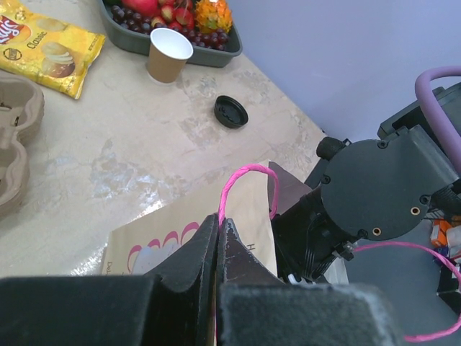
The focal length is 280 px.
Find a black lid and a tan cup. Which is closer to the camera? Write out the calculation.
Black lid: pixel (231, 113), depth ≈ 68.5 cm
Tan cup: pixel (171, 50), depth ≈ 57.1 cm
Comparison: 57.1 < 68.5
Closer to the camera: tan cup
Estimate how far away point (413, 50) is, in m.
0.672
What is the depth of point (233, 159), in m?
0.621
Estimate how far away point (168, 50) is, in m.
0.568
